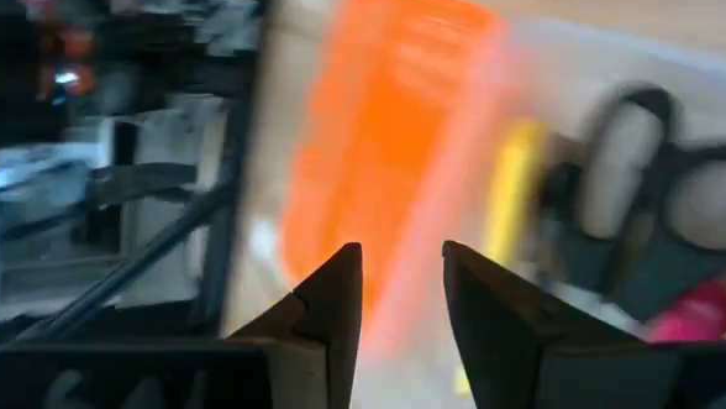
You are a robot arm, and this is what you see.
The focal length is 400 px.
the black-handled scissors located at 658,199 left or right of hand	right
